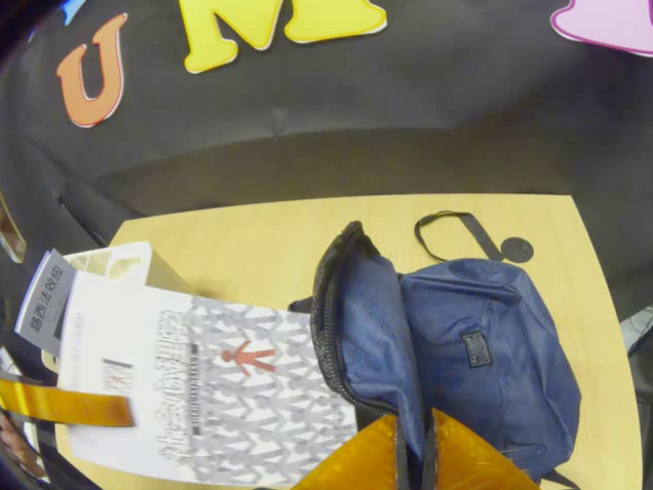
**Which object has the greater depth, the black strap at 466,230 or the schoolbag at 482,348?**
the black strap

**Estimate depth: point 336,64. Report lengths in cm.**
~43 cm

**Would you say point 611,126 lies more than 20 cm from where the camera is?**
yep

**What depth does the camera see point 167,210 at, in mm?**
~834 mm

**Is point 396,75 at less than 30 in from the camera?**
yep

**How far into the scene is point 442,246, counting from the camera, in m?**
~0.55 m

